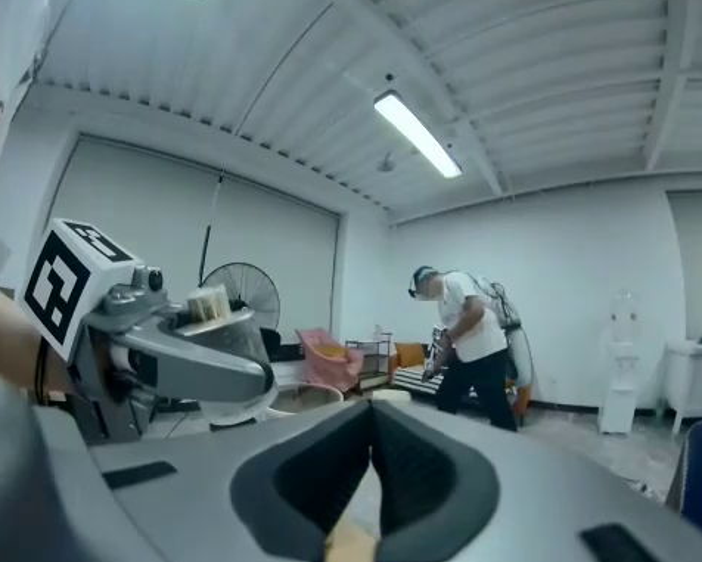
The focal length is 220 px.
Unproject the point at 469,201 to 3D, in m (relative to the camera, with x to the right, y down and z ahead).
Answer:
(1.705, -1.184, 2.864)

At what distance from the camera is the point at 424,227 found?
140.31 inches

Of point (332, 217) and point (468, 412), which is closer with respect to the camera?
point (468, 412)

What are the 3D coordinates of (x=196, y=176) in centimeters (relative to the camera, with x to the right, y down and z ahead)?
(-178.3, -119.7, 219.6)

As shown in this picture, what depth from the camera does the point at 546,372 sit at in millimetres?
1945

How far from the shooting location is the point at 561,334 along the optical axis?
74.91 inches

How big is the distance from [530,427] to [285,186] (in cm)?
397.1

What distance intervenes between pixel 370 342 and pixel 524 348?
7.674 feet

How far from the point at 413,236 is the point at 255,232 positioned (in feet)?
8.157

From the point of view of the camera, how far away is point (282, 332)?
111.99 inches

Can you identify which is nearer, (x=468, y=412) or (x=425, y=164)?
(x=468, y=412)

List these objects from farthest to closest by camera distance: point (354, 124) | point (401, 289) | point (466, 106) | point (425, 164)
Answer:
point (401, 289), point (425, 164), point (354, 124), point (466, 106)

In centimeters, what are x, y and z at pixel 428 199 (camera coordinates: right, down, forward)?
(124.4, -134.3, 337.8)

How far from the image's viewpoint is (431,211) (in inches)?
130.85

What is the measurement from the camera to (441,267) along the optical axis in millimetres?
3236

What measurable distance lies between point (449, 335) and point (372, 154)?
2275 millimetres

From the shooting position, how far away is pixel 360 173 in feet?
9.535

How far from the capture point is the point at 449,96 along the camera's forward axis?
1.444 m

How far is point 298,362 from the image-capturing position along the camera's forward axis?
2916mm

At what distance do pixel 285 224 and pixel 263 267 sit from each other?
66.2cm

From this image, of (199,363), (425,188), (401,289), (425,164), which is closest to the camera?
(199,363)

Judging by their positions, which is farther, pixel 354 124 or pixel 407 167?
pixel 407 167

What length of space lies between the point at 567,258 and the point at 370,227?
2895 mm
